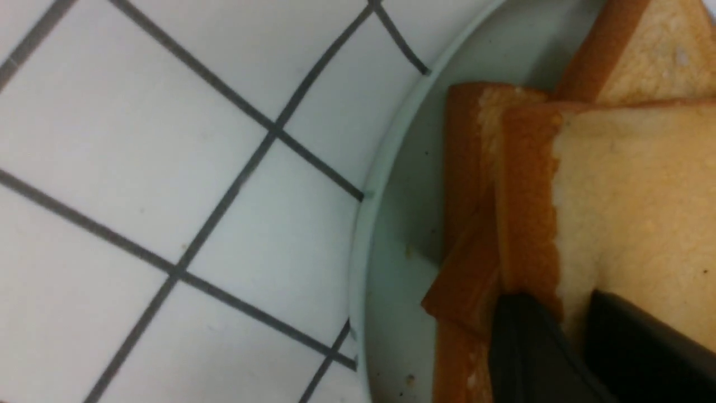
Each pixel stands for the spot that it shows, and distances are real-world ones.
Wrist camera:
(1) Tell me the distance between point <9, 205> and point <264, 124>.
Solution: The distance is about 5.4 centimeters.
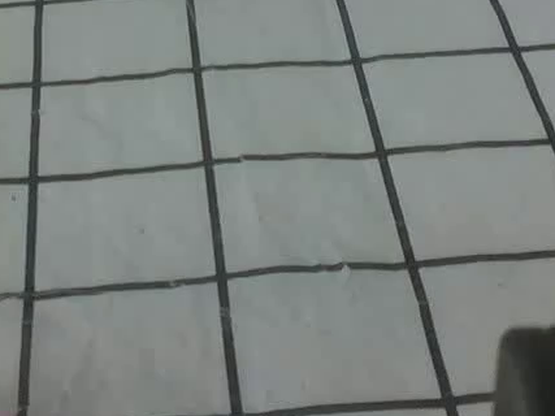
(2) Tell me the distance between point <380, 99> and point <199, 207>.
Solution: The distance is about 6.6 centimeters.
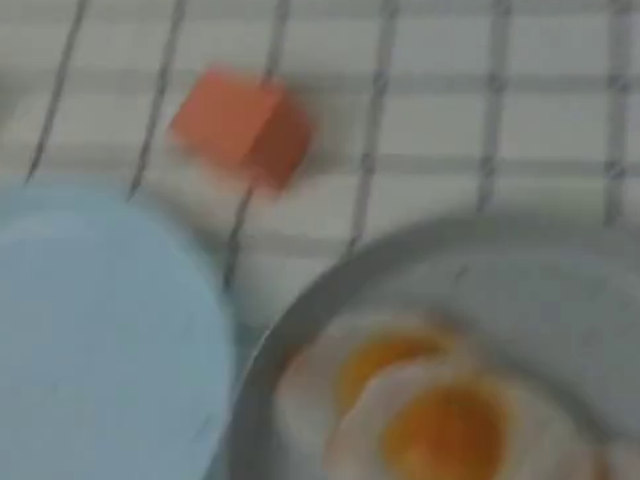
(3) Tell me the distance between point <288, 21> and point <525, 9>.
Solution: The distance is about 10.2 centimeters.
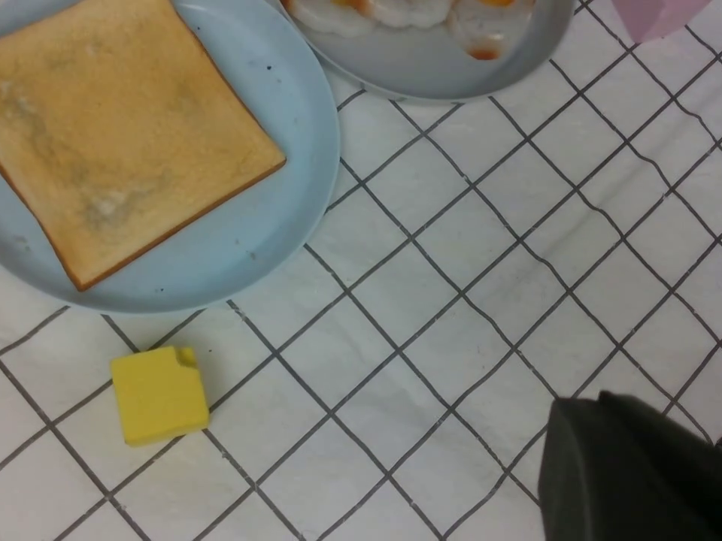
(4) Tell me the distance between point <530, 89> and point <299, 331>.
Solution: The distance is about 20.1 centimeters.
